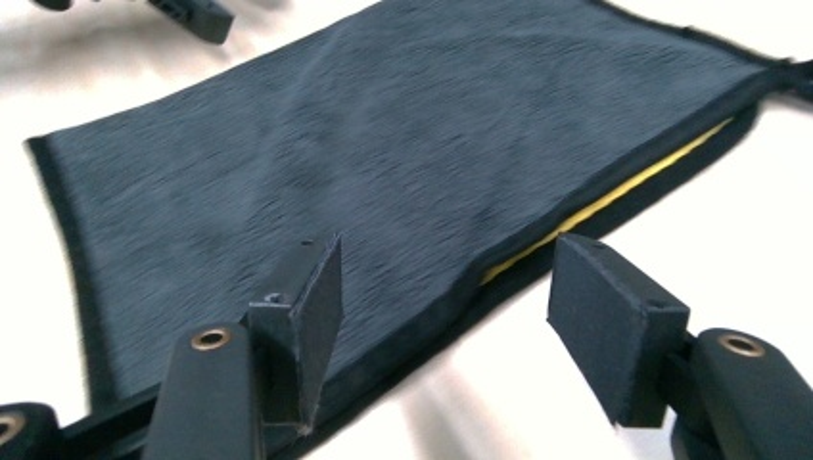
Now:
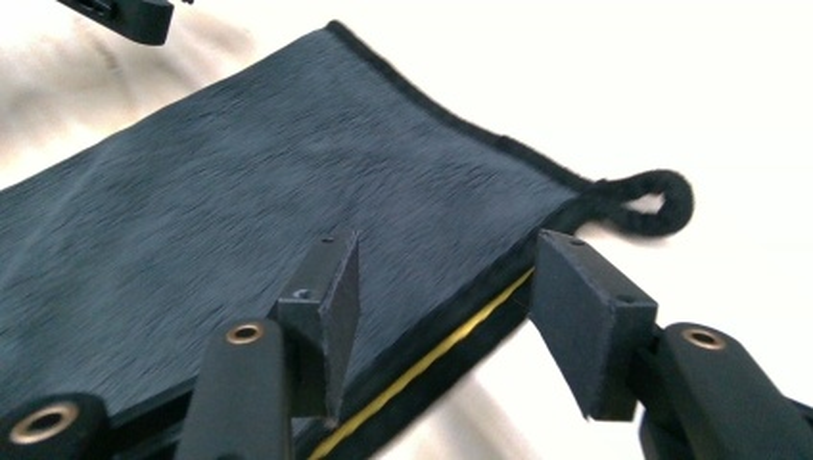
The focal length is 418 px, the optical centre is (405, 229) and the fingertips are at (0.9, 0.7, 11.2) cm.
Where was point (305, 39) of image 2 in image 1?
out of view
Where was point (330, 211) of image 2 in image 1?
[536, 80]
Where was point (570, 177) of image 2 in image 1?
[753, 57]
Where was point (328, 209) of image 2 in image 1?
[536, 76]
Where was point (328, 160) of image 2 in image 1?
[530, 42]
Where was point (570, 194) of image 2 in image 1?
[756, 69]
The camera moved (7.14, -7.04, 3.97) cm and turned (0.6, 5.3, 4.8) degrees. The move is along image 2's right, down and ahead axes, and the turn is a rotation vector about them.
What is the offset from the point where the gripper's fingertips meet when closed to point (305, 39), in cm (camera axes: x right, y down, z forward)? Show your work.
Match in image 1: out of view, so can't triangulate
Depth by eye ~ 23.5 cm
Right of the camera = (x - centre x) * depth / focal length = (305 - 405) * 23.5 / 418 = -5.6 cm
Down from the camera = (y - centre y) * depth / focal length = (39 - 229) * 23.5 / 418 = -10.7 cm
From the fingertips = (right, down, depth) - fingertips = (-5.6, -10.7, 23.5) - (0.9, 0.7, 11.2) = (-6.5, -11.4, 12.3) cm
Between the fingers? no
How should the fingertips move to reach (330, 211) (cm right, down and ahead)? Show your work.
Match in image 1: (536, 80)
Lens distortion: small
With the camera's turn undone = (536, 80) rotated by (-0.6, -5.3, -4.8) degrees = (482, 80)
Parallax in x = 482 - 330 = 152 px
Pixels from centre = 482 - 405 = 77 px
Depth = (focal length * move right - pixels from centre * move ahead) / parallax = (418 * 7.14 - 77 * 3.97) / 152 = (2984.52 - 305.69) / 152 = 2678.83 / 152 = 17.6 cm
Right of the camera = (x - centre x) * depth / focal length = (330 - 405) * 17.6 / 418 = -3.2 cm
Down from the camera = (y - centre y) * depth / focal length = (211 - 229) * 17.6 / 418 = -0.8 cm
From the fingertips = (right, down, depth) - fingertips = (-3.2, -0.8, 17.6) - (0.9, 0.7, 11.2) = (-4.1, -1.5, 6.4) cm
Between the fingers? no
